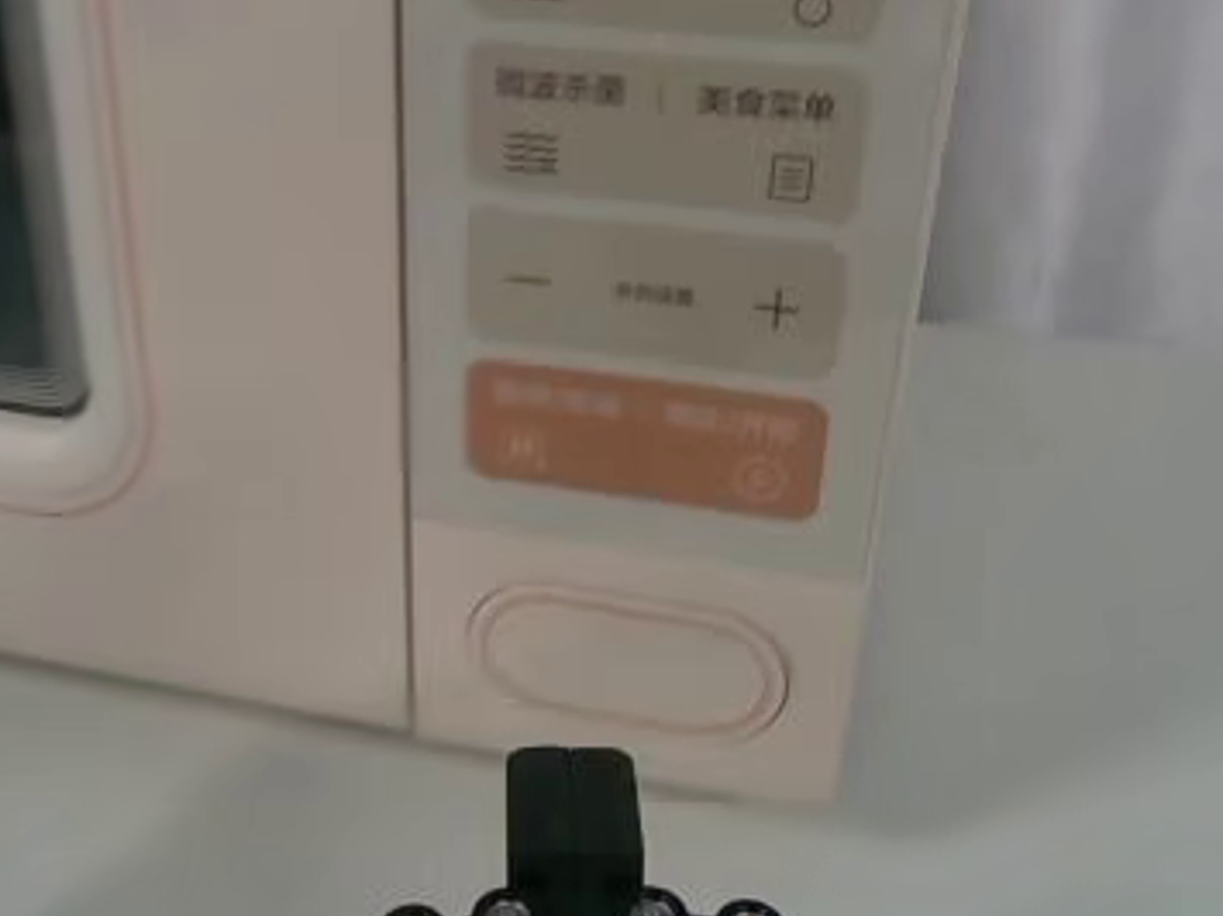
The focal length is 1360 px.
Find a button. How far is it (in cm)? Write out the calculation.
Pixel: (635, 656)
Opposite edges: (472, 634), (787, 689)
Span in pixels = √((787 - 472)² + (689 - 634)²) = 320 px
True span ≈ 5.7 cm
Distance from the camera = focal length · true span / span in pixels = 1360 · 5.7 / 320 = 24.2 cm
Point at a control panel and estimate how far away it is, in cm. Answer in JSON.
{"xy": [666, 132], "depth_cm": 19.8}
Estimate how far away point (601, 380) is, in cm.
21.8
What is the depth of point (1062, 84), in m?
0.495
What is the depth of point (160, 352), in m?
0.239
